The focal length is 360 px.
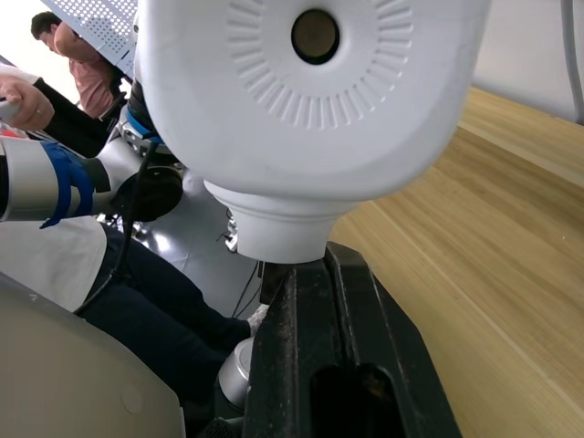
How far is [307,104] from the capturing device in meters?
0.061

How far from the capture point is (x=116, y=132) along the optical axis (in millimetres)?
336

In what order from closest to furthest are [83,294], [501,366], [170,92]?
[170,92]
[501,366]
[83,294]

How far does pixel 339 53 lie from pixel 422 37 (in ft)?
0.047

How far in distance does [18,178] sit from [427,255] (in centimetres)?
37.8

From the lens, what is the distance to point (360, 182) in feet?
0.212

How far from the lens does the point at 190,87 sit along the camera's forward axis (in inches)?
2.35

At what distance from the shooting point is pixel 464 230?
37.2 cm

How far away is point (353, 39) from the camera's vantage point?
2.36 inches

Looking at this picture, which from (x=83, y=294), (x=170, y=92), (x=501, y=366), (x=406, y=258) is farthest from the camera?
(x=83, y=294)

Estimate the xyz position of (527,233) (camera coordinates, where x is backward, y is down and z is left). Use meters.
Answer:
(-0.330, 0.013, -0.220)

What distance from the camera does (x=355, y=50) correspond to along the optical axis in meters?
0.060

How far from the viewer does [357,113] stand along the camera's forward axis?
6.2 centimetres

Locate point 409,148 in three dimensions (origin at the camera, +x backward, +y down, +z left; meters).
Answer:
(-0.064, -0.013, -0.021)

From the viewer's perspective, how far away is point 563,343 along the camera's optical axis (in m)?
0.273

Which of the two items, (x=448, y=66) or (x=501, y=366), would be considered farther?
(x=501, y=366)

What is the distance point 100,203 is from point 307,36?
309 mm

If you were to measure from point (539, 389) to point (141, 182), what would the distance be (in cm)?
37.1

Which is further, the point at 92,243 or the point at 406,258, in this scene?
the point at 92,243

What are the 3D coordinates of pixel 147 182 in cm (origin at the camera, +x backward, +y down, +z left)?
(-33.6, -3.4, 13.7)

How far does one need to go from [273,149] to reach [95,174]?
0.993 feet

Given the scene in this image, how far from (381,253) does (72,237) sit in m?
0.585
